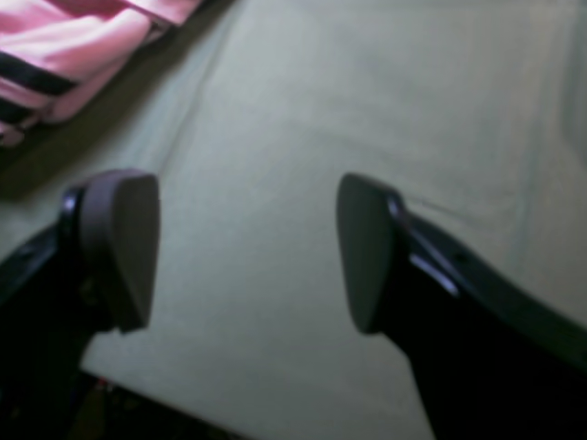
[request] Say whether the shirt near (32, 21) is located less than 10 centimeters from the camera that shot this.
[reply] No.
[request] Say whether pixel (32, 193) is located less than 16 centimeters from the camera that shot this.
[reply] No.
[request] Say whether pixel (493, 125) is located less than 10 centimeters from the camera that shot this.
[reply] No.
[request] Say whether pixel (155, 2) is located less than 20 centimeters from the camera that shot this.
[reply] No.
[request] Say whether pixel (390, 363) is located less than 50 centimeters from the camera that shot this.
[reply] Yes.
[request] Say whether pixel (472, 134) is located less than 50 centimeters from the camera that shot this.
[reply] Yes.
